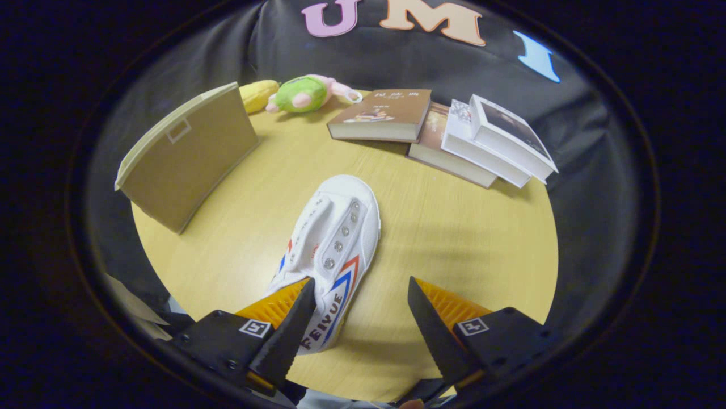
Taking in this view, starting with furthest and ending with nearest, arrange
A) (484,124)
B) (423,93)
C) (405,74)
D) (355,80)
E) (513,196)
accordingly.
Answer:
1. (355,80)
2. (405,74)
3. (423,93)
4. (513,196)
5. (484,124)

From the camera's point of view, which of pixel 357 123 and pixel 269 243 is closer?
pixel 269 243

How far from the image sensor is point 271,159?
0.304 metres

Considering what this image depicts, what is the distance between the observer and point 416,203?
0.260 meters

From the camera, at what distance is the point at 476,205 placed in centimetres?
25.9

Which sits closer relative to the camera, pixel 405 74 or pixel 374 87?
pixel 405 74

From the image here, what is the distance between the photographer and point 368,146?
1.019 feet

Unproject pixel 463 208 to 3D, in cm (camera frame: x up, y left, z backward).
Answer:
(0.6, -14.6, -25.7)

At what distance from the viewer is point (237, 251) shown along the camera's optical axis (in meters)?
0.211

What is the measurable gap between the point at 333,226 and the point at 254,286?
0.499 ft

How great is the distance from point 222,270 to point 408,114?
398 mm

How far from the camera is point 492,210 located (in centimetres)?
25.5

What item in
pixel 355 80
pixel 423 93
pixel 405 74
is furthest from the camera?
pixel 355 80

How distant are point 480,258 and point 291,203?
0.285m

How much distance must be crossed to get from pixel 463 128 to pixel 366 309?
33.8 cm

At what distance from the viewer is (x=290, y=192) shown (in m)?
0.267

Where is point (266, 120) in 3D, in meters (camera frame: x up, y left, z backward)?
(0.275, 0.262, -0.379)

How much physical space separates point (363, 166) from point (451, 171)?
0.476ft

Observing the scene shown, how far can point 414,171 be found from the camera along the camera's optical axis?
0.940 feet

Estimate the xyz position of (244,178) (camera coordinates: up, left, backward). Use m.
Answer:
(0.070, 0.222, -0.281)

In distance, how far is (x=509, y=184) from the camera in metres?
0.276

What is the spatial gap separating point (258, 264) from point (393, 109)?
35.5 cm
